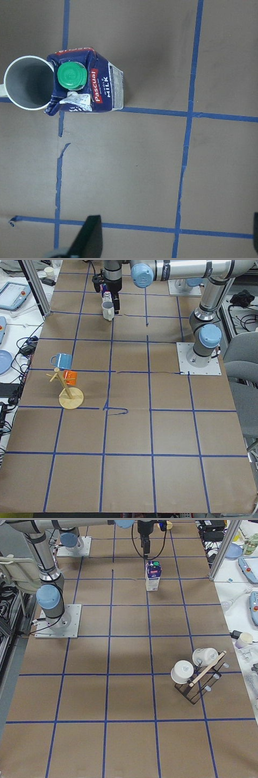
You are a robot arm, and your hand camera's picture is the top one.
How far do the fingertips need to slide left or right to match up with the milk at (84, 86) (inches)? left 4 inches
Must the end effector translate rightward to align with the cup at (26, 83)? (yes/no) no
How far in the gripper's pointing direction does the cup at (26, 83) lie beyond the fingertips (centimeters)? about 28 centimeters
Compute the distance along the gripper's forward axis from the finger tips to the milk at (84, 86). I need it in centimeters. about 13 centimeters
